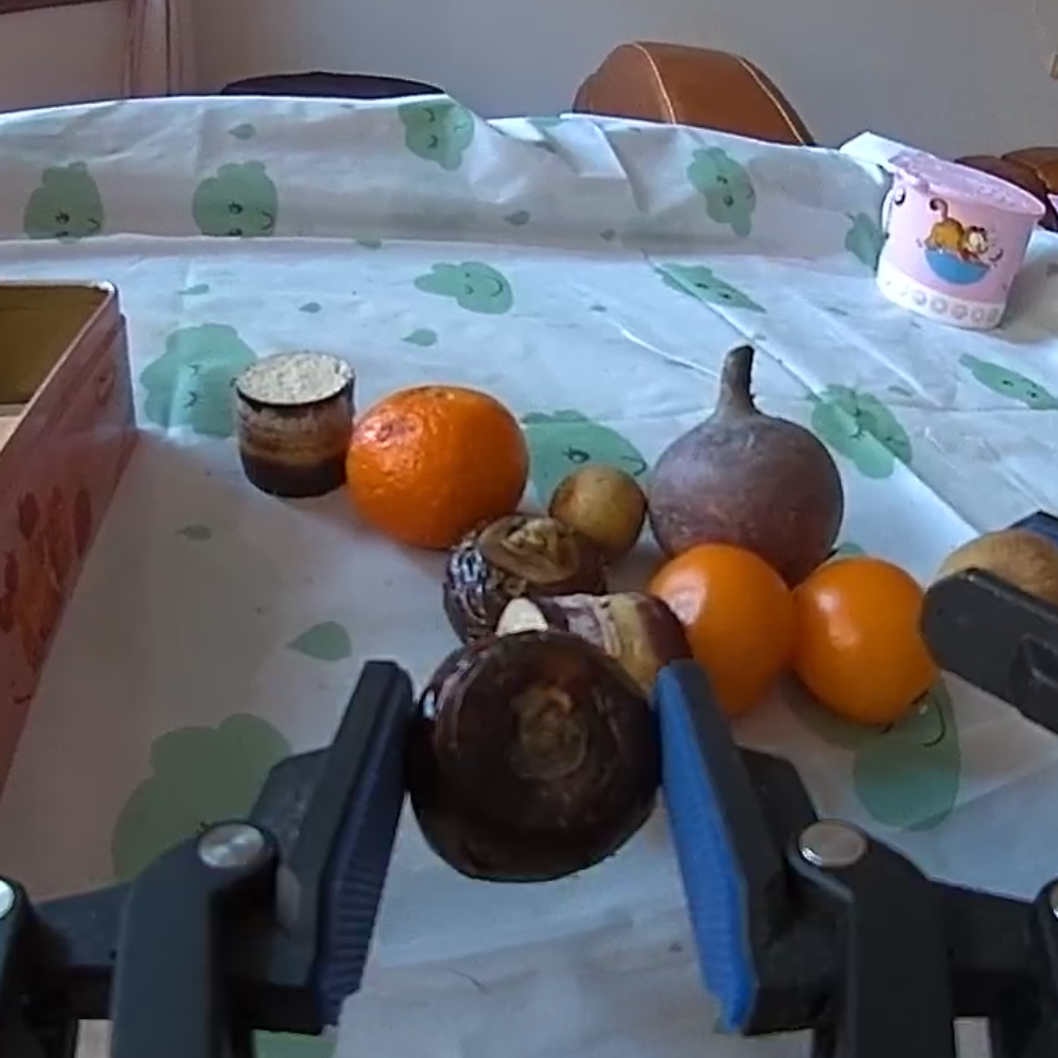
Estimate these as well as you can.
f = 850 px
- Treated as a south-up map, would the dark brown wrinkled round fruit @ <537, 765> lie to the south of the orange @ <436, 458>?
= no
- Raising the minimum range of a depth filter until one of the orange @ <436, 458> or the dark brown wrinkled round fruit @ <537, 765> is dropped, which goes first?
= the dark brown wrinkled round fruit
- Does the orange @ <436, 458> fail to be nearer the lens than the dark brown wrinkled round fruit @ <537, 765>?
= yes
